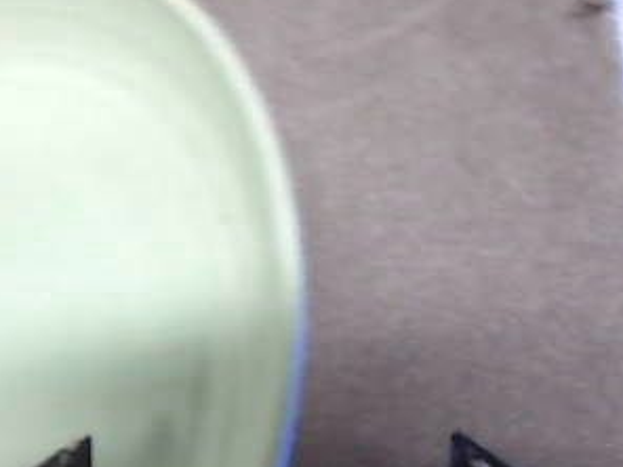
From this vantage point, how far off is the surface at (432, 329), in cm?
I'd estimate 25.4 centimeters.

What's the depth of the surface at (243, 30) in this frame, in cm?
Its depth is about 30.5 centimeters.

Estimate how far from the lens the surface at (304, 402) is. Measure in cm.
The surface at (304, 402) sits about 26.4 centimeters away.

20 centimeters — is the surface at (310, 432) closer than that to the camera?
Nope.

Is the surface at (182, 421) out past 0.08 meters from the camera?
Yep.

